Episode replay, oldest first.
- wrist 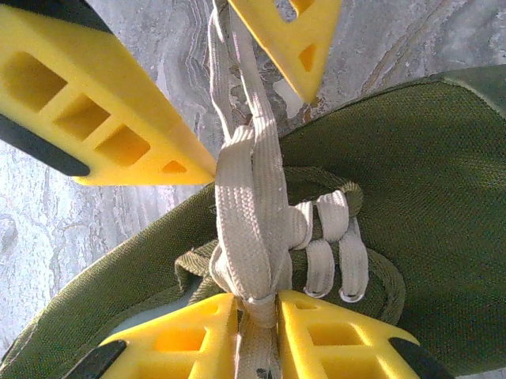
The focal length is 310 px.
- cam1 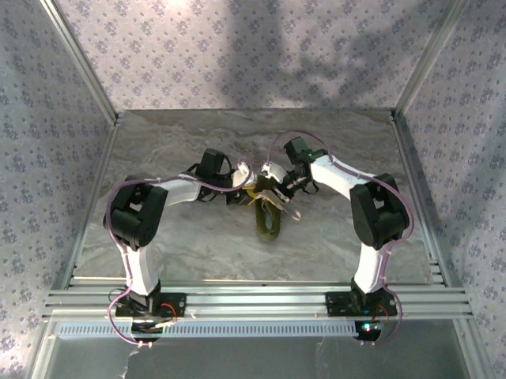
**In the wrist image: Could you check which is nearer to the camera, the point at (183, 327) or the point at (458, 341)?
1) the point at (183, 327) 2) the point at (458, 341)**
1)

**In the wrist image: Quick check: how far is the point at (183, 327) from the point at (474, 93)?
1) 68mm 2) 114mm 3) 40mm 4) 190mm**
2)

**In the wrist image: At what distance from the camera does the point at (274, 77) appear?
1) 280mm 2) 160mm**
2)

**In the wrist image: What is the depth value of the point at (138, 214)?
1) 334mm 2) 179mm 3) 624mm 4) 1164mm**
2)

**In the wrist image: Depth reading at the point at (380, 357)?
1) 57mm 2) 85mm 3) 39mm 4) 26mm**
1)

